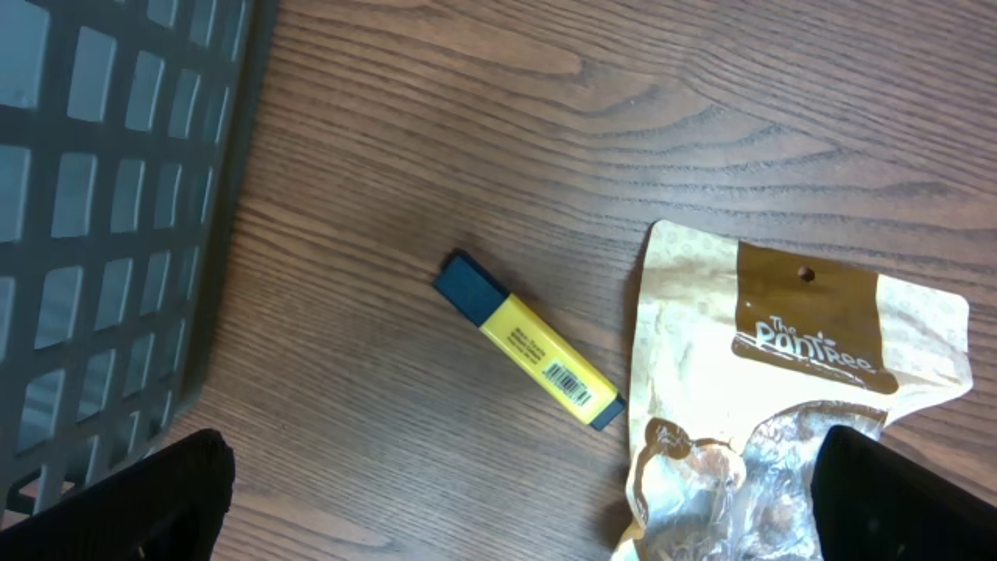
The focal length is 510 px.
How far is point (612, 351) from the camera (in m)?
0.266
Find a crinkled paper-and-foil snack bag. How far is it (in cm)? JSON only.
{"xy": [795, 345], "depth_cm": 22.4}
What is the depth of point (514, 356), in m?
0.255
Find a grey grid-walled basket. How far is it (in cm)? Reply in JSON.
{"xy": [130, 72], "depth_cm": 15.6}
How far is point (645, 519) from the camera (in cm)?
26.0
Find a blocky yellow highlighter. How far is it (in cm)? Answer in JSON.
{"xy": [475, 293], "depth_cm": 25.1}
